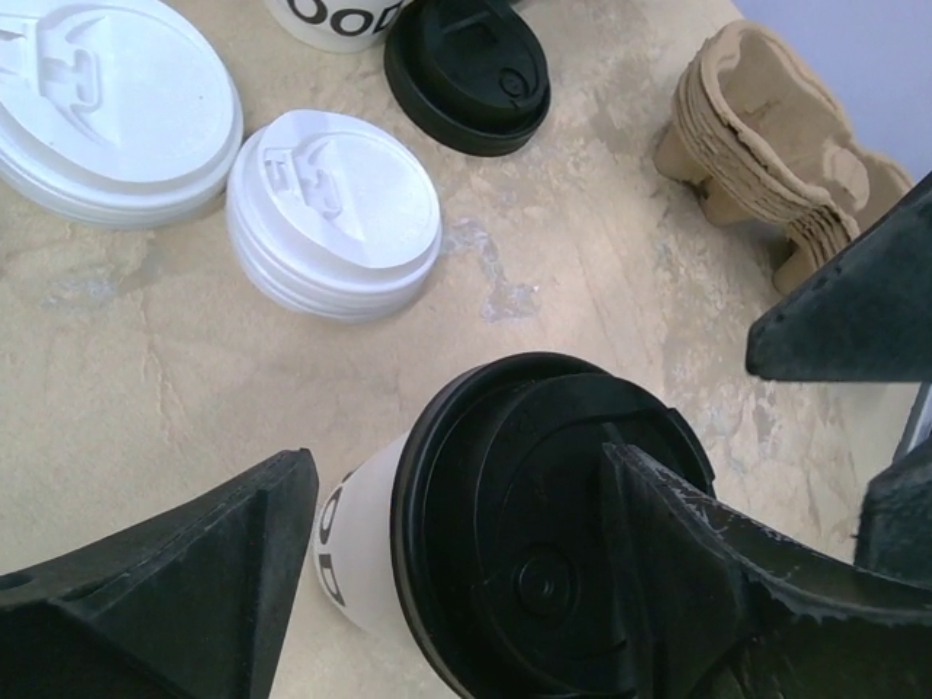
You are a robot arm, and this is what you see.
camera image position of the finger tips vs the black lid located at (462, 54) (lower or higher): lower
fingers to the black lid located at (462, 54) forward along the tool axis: 230 millimetres
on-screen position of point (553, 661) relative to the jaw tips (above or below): below
